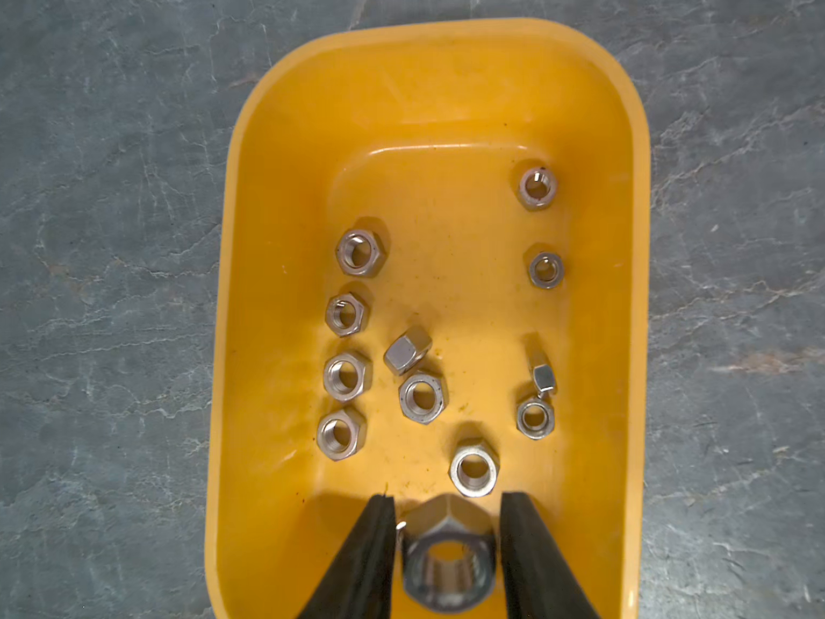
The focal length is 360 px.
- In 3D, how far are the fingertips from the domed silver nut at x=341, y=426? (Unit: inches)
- 4.8 inches.
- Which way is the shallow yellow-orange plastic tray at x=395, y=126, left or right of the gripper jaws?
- Left.
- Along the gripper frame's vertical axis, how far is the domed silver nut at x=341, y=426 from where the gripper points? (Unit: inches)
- 2.2 inches down.
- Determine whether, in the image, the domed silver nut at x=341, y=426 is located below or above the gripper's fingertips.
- Above.
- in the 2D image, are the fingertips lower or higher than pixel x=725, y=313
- Lower.
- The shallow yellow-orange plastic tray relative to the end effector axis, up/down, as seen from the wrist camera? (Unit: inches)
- 3.3 inches up.
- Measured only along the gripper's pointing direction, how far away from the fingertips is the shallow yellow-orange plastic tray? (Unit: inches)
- 5.9 inches.
